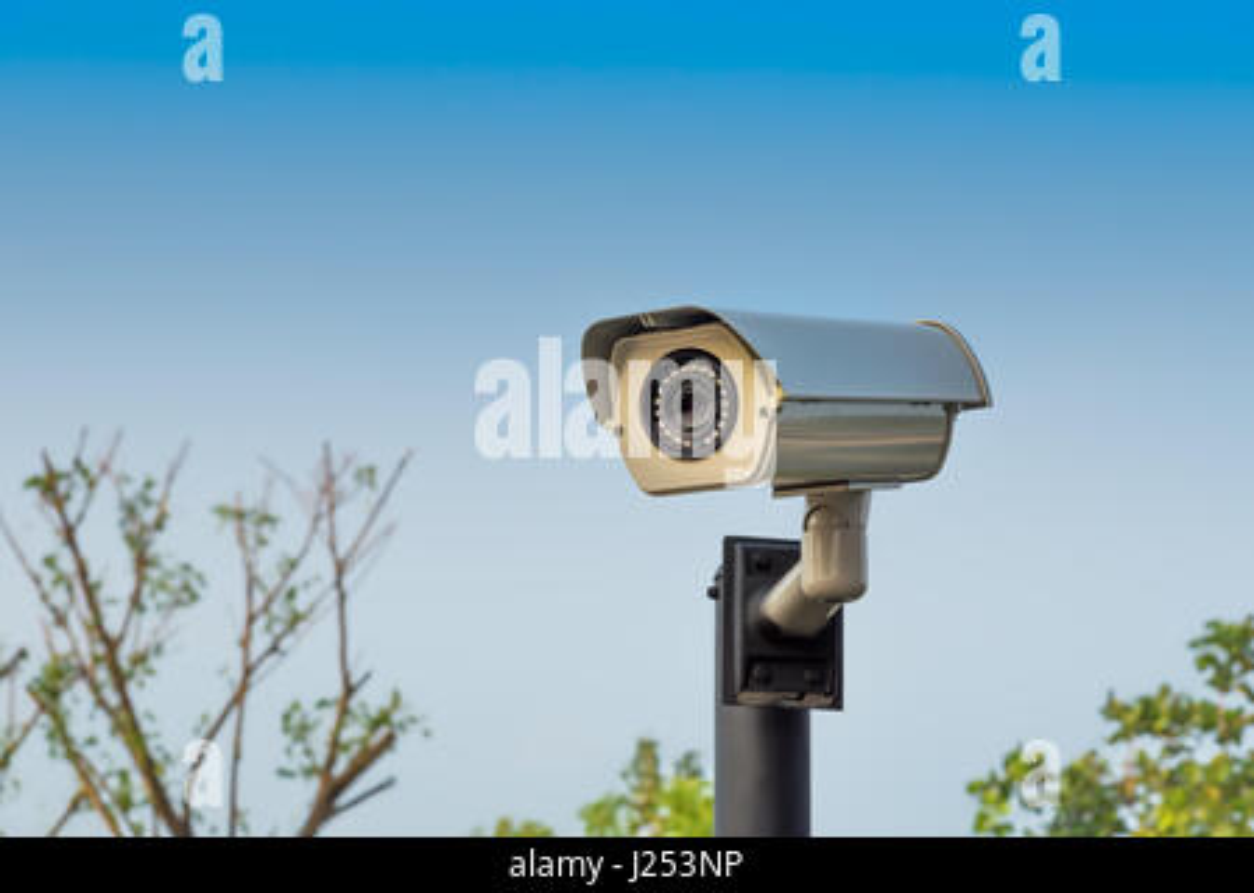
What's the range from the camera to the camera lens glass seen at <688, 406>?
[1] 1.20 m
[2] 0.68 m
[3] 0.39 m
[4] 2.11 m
[4] 2.11 m

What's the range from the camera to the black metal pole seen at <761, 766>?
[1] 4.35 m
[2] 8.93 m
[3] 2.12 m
[3] 2.12 m

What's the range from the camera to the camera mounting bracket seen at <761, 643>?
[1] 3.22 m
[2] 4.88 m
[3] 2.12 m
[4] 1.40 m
[3] 2.12 m

